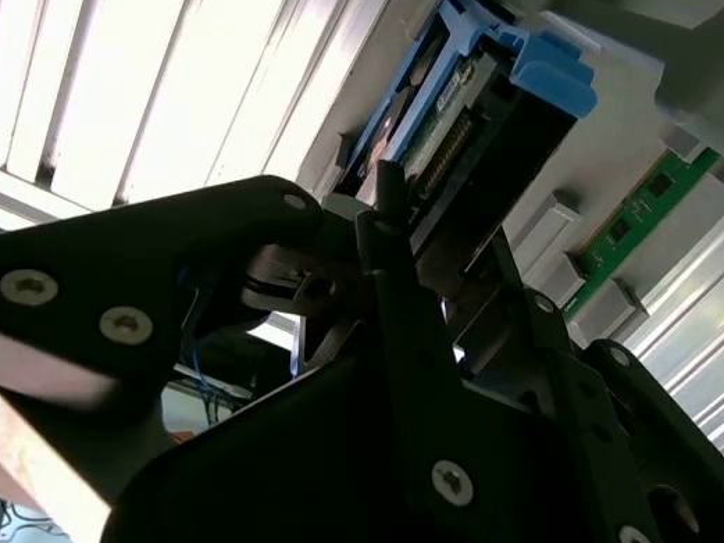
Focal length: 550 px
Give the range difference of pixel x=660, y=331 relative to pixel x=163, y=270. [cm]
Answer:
25.3
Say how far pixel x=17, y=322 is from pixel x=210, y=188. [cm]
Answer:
4.6
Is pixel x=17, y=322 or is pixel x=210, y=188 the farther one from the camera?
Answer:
pixel x=210, y=188
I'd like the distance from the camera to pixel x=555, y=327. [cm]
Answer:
11.5
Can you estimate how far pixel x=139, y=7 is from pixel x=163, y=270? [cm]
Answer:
21.9
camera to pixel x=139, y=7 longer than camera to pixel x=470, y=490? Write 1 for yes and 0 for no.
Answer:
1
